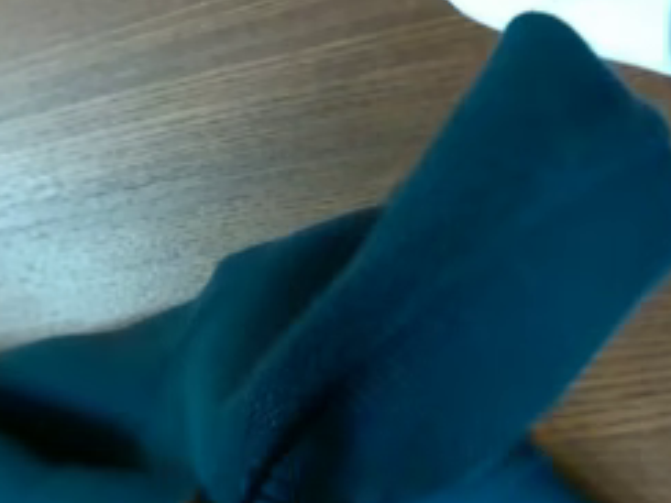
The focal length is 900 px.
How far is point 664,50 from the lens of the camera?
0.897ft

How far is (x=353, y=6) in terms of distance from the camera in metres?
0.307

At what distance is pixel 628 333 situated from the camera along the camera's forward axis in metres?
0.289

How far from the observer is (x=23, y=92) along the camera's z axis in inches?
13.90

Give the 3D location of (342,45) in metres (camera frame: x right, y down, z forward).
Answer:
(0.002, -0.072, 0.309)

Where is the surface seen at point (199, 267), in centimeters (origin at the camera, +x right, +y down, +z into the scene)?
(-5.2, 0.6, 33.5)

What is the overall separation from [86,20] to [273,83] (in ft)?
0.276

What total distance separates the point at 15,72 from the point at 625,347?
0.830 feet

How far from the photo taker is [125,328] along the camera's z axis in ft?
1.140

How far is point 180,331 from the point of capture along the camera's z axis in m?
0.336

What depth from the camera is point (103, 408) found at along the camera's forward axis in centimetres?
34.2

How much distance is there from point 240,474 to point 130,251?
0.264 meters

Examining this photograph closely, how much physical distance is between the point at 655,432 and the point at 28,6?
0.916 feet

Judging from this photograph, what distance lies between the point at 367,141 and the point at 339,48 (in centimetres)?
3.4

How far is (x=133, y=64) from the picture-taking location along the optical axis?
1.101 ft

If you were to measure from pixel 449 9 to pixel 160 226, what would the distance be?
0.134 meters

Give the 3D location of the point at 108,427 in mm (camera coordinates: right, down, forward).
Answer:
(-87, 67, 341)

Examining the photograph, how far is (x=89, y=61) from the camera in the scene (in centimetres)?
34.2
